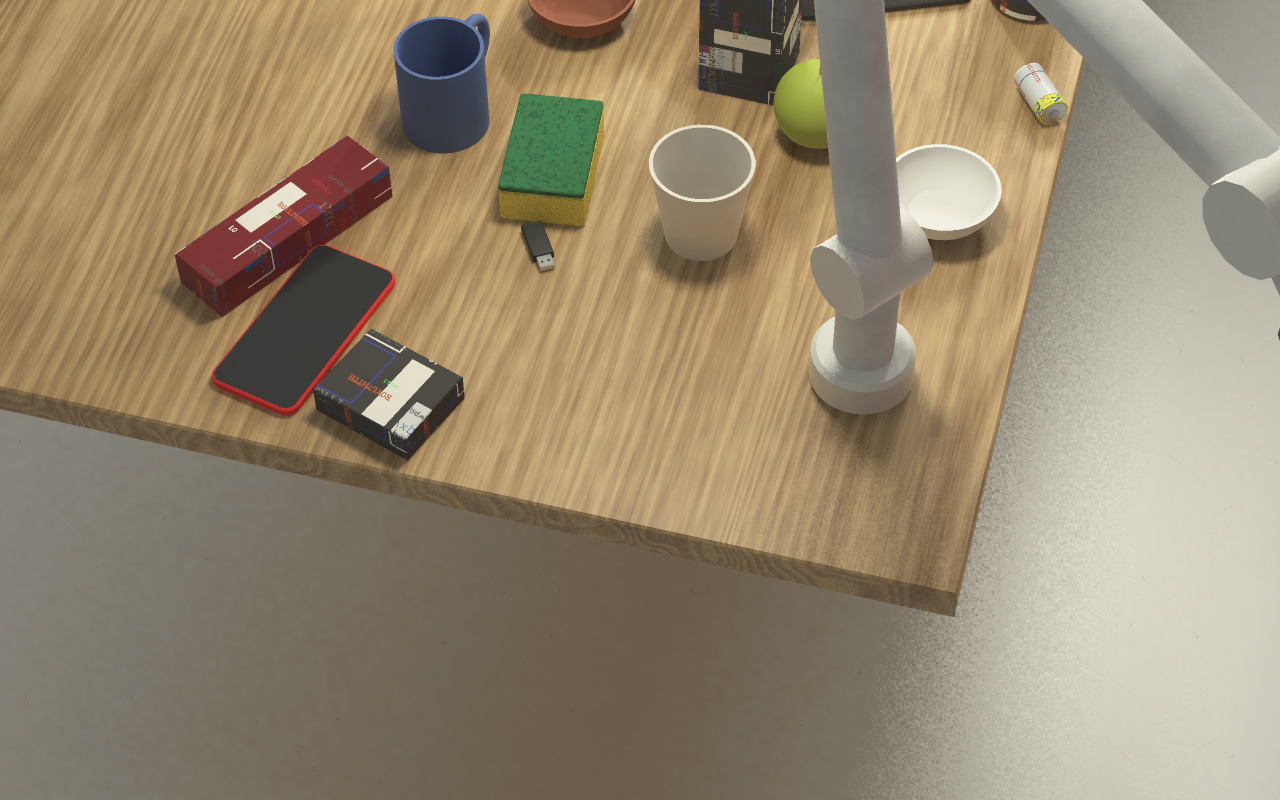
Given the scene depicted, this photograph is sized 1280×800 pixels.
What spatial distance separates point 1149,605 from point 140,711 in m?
1.01

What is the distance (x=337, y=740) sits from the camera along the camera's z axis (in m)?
2.51

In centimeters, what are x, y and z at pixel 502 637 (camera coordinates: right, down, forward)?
(-13.7, 23.7, 258.3)

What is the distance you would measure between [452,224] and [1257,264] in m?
0.84

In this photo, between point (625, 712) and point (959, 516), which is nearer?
point (959, 516)

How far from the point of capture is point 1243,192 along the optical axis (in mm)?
1398

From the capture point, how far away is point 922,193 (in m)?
2.11

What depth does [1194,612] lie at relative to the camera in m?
2.60

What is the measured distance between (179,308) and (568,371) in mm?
315

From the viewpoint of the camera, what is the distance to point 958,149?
6.875ft

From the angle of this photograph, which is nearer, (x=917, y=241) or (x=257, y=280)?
(x=917, y=241)

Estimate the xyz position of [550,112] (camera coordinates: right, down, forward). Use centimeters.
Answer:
(-7.3, -23.5, 211.7)

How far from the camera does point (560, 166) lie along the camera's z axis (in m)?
2.08

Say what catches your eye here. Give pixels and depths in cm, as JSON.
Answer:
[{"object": "plug", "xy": [538, 245], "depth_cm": 206.8}, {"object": "mug", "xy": [443, 82], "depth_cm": 208.0}]

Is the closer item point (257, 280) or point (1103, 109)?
point (257, 280)

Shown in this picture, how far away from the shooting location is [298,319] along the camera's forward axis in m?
2.02

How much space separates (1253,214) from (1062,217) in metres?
1.54

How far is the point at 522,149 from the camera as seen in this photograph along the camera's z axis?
2.09 metres
